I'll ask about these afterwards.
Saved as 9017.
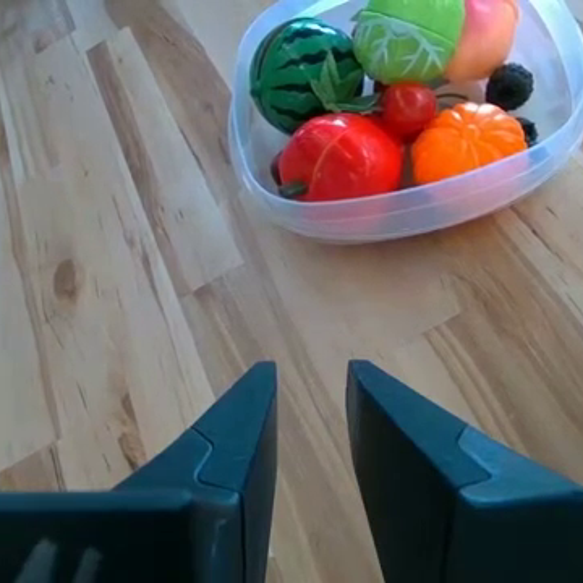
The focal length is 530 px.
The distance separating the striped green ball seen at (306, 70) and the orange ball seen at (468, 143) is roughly 4 inches.
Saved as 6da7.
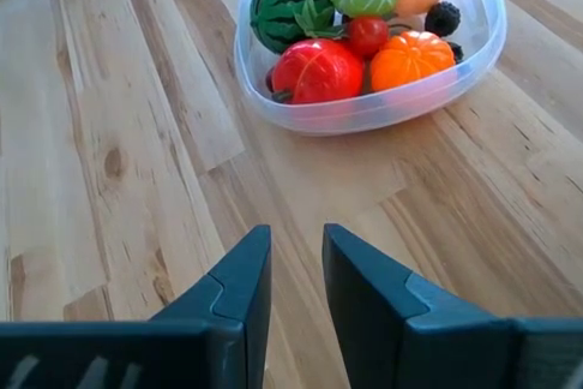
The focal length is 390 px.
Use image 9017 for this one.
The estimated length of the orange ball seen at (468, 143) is 2 inches.
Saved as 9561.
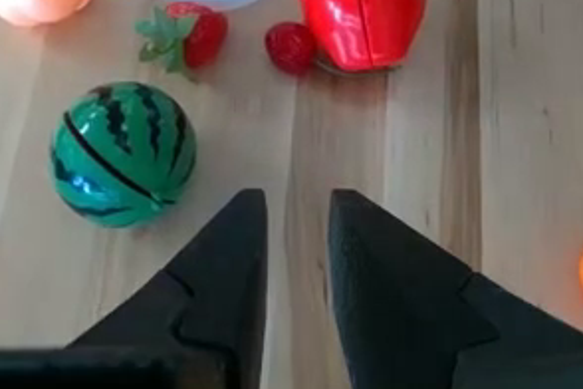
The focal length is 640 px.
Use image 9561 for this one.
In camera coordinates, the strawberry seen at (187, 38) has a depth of 12 inches.
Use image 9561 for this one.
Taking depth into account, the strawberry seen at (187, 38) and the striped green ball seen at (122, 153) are 3 inches apart.
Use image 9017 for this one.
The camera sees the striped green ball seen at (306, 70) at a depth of 11 inches.
